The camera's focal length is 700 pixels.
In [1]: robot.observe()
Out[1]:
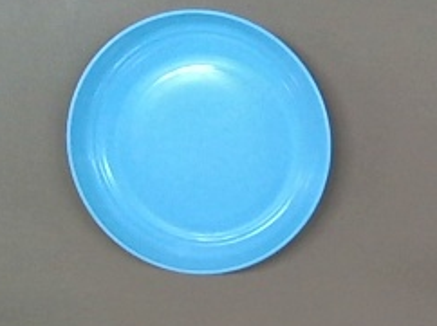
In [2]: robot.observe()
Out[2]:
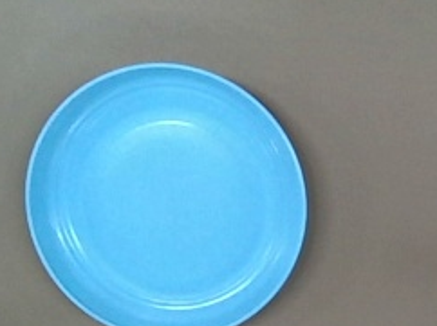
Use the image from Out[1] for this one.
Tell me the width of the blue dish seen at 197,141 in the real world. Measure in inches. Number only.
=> 8.0
